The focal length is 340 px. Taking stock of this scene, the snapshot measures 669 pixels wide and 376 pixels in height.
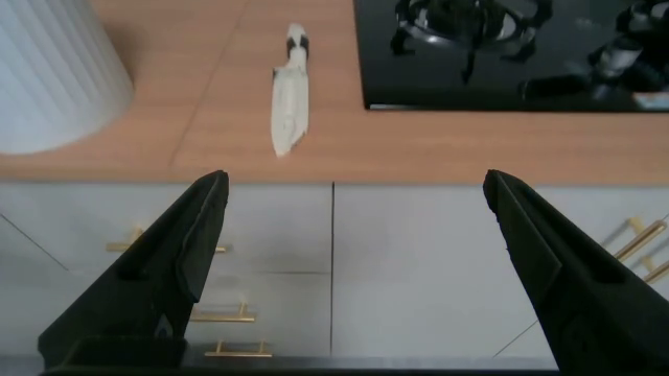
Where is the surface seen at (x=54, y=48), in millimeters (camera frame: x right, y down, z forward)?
(-250, -126, 304)

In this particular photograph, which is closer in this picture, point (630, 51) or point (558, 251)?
point (558, 251)

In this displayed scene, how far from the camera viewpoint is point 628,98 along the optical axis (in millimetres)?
416

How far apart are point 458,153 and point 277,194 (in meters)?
0.20

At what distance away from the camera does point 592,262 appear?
8.6cm

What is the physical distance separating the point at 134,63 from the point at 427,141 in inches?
15.48

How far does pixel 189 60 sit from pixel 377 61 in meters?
0.25

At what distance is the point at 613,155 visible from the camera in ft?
1.18

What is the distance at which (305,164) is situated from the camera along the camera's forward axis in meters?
0.35

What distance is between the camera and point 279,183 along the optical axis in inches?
14.22

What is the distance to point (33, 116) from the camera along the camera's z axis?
12.63 inches

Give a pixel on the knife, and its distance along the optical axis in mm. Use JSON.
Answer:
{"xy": [290, 93], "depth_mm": 396}

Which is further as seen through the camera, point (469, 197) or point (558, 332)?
point (469, 197)

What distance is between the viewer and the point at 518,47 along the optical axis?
49.1 cm

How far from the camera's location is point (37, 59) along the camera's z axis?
0.972ft

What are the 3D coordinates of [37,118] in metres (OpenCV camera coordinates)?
(-0.282, -0.066, 0.323)

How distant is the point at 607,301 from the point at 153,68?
50.8 centimetres

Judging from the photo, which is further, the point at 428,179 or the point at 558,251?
the point at 428,179
